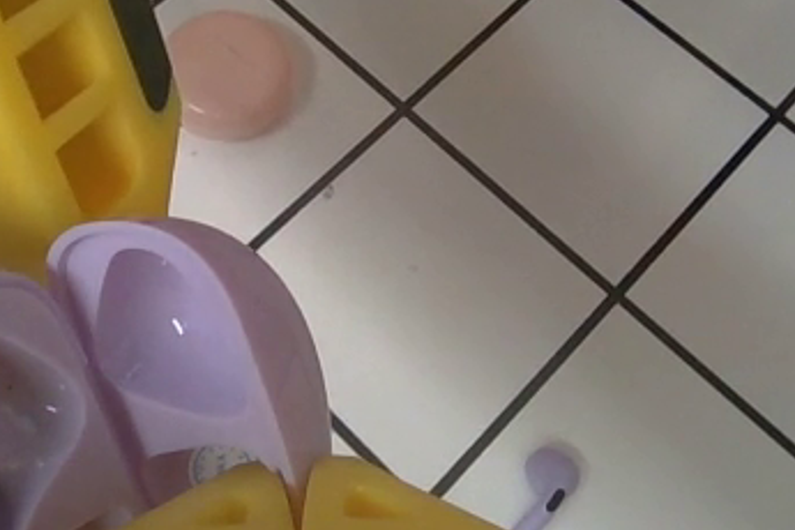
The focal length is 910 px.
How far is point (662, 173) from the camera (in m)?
0.33
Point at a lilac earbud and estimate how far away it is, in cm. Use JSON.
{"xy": [551, 475], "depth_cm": 28.2}
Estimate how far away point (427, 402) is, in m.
0.30
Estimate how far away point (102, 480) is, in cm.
8.7
